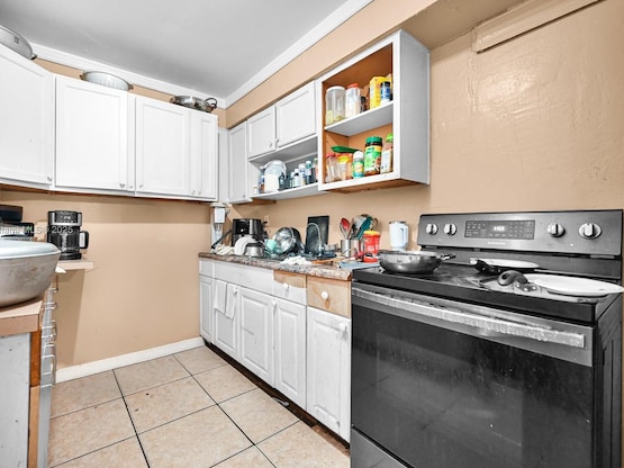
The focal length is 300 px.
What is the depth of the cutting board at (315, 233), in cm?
233.4
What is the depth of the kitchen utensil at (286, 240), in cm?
226.8
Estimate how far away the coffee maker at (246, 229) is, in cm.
276.9
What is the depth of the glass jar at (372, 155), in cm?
170.2
